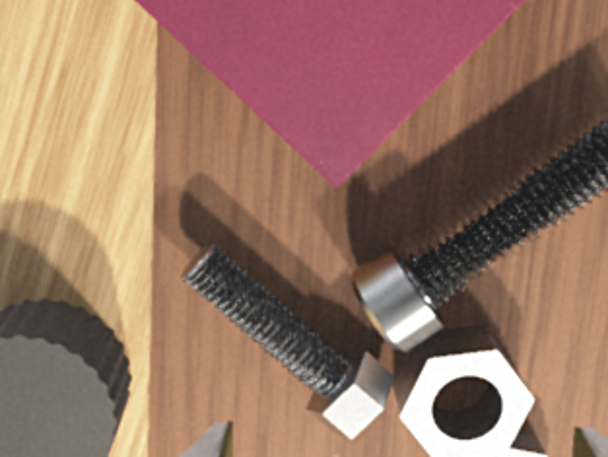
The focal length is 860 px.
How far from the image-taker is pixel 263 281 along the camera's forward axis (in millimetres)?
292

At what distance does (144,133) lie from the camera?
277mm

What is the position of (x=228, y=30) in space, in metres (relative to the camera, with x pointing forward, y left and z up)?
(0.243, 0.022, 0.057)

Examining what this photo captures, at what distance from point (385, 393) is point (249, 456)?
60 mm

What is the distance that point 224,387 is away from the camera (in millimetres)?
304

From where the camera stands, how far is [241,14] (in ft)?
0.795

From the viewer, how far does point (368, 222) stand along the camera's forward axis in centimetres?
28.7

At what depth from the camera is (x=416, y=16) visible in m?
0.244

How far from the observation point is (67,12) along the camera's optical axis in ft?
0.867

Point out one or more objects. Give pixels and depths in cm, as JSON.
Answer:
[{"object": "bolt", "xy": [529, 207], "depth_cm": 26.4}, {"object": "cap", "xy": [32, 401], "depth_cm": 27.2}, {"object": "nut", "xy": [469, 422], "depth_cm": 30.0}]

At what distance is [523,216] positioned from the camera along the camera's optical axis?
0.264 m

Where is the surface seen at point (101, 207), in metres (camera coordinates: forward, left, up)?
(0.284, 0.066, 0.007)
